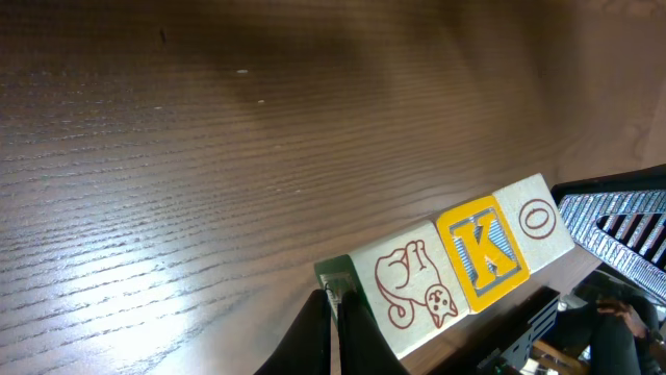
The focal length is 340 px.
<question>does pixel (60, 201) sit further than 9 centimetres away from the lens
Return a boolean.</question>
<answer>true</answer>
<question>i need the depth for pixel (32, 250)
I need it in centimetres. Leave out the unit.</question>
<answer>13.6</answer>
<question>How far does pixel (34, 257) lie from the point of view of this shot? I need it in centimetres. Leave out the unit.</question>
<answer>13.8</answer>
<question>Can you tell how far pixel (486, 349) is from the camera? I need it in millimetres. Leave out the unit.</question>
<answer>400</answer>
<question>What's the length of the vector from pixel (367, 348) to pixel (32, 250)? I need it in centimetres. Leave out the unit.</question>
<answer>14.9</answer>
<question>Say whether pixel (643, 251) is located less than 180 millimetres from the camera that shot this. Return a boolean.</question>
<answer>true</answer>
